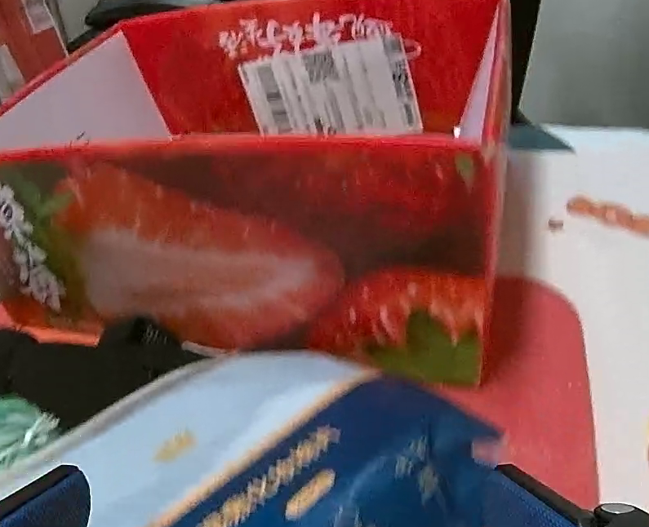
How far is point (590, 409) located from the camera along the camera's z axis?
10.23 inches

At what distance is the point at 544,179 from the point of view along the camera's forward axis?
0.414 metres

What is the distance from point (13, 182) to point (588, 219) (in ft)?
1.119

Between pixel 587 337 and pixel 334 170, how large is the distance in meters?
0.165

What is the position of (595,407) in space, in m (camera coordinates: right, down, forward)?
(0.128, 0.064, 0.259)

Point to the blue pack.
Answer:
(299, 490)

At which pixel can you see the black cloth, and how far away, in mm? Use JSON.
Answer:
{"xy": [29, 364], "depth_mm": 292}

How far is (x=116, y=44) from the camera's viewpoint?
1.502 feet

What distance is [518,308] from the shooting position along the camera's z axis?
0.319 m

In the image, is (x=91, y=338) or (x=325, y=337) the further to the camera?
(x=91, y=338)

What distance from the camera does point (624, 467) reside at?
0.231 meters

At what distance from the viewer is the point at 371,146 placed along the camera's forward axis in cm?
21.4

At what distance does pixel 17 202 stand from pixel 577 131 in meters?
0.434

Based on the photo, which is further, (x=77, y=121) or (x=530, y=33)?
(x=530, y=33)

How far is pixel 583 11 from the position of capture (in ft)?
3.197

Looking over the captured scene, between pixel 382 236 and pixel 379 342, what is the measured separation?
0.061m

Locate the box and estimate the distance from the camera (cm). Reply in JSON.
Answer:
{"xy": [233, 237], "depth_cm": 26.3}

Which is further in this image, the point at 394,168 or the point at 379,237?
the point at 379,237

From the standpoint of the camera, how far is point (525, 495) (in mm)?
107

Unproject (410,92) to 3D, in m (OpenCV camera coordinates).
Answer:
(0.062, -0.124, 0.428)
